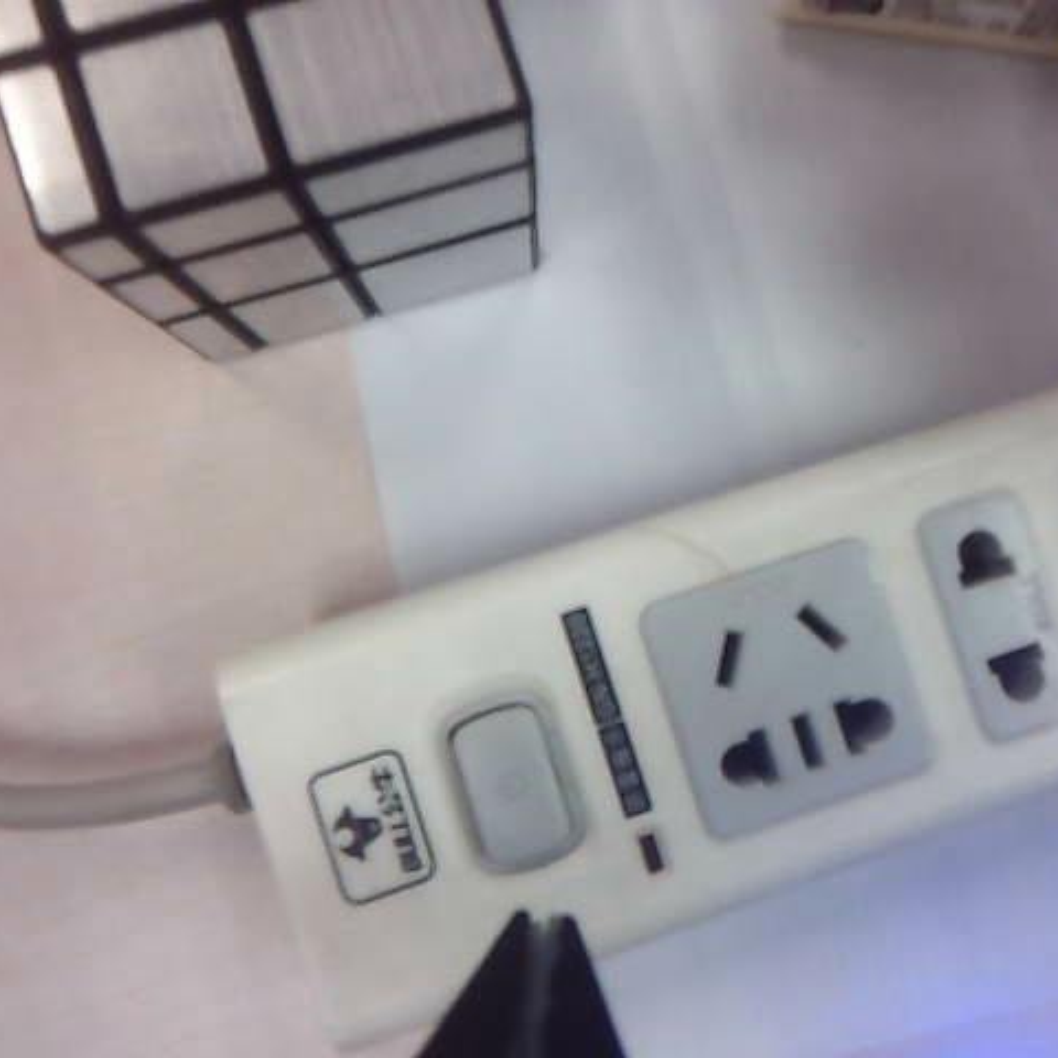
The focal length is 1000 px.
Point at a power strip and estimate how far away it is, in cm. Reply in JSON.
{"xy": [629, 728], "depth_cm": 13.7}
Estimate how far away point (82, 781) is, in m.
0.163
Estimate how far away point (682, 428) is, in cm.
17.4
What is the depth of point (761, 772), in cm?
13.8
